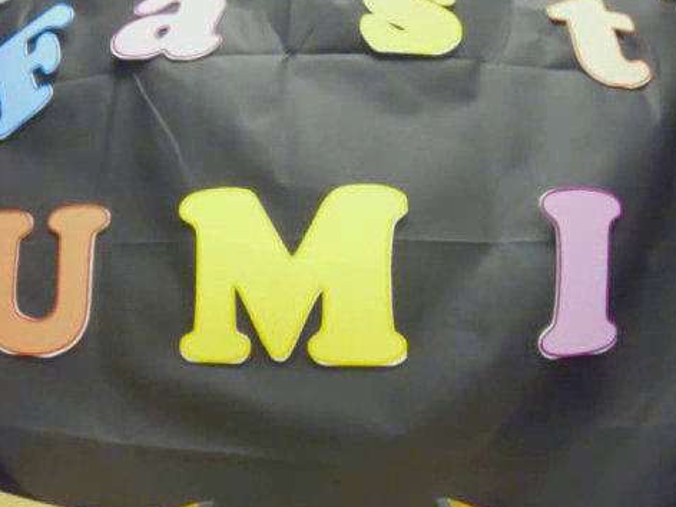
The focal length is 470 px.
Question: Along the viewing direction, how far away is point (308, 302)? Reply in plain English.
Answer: Approximately 68.0cm.

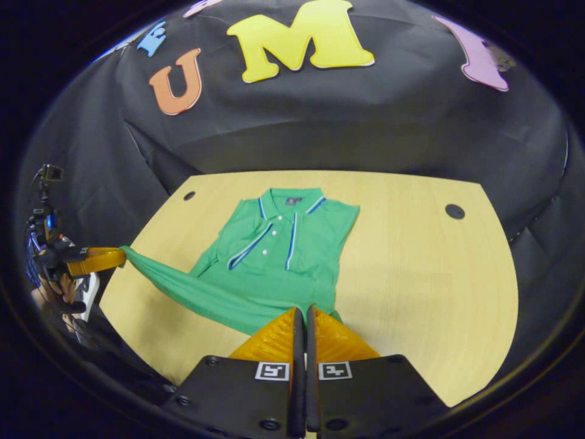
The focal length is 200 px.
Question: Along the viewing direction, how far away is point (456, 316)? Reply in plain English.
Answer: Approximately 19.3cm.

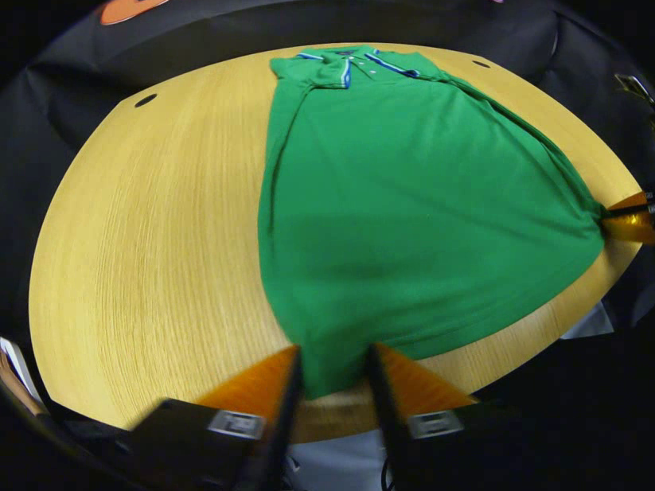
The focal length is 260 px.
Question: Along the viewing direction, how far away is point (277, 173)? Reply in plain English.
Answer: Approximately 19.3cm.

